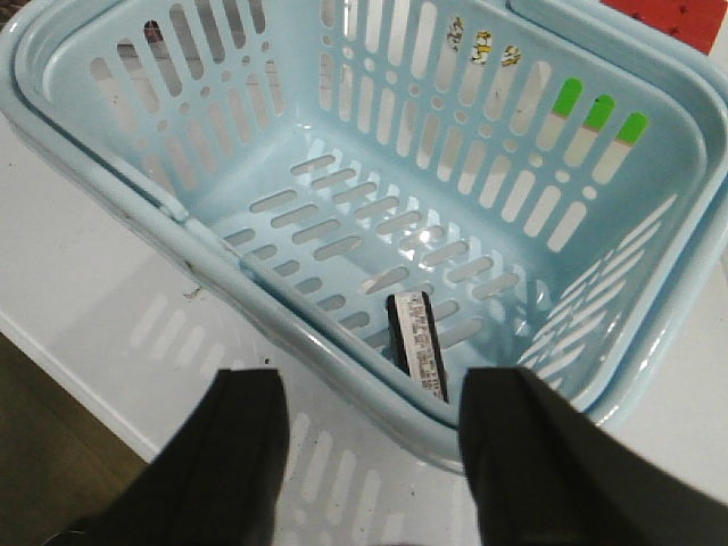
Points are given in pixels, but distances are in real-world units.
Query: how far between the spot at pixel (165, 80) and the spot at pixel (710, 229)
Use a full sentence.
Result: The Euclidean distance from the spot at pixel (165, 80) to the spot at pixel (710, 229) measures 30.3 centimetres.
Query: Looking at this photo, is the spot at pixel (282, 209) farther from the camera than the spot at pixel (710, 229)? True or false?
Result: True
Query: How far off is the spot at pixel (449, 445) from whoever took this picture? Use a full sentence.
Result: Looking through the camera, the spot at pixel (449, 445) is about 18.1 centimetres away.
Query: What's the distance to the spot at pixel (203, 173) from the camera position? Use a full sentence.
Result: From the lens, the spot at pixel (203, 173) is about 41.2 centimetres away.
